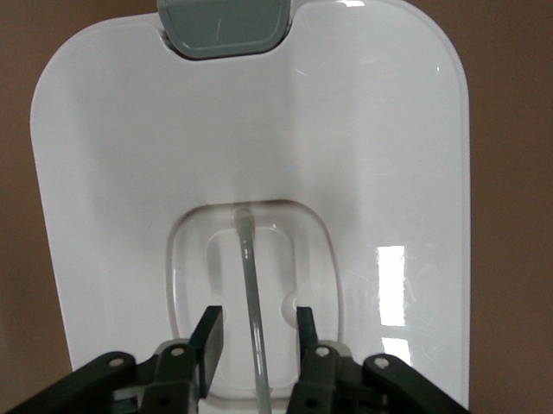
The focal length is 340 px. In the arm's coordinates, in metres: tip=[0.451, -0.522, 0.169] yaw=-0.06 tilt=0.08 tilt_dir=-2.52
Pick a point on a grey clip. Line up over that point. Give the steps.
Grey clip: pixel (206, 29)
Going straight down, the gripper lands at: (264, 313)
Error right in the image ≈ -0.022 m
Error up in the image ≈ 0.149 m
Image right, in the arm's axes = (cos(yaw), sin(yaw)) = (cos(-0.06), sin(-0.06)) = (0.998, -0.060)
Image up, in the arm's axes = (-sin(yaw), cos(yaw)) = (0.060, 0.998)
Move = error right * image right + error up * image up = -0.022 * (0.998, -0.060) + 0.149 * (0.060, 0.998) = (-0.013, 0.150) m
Target = tip + move = (0.451, -0.522) + (-0.013, 0.150) = (0.438, -0.372) m
Distance to move = sqrt((-0.013)^2 + 0.150^2) = 0.151 m
Already lined up (within 0.02 m)? 0.151 >= 0.02, so no
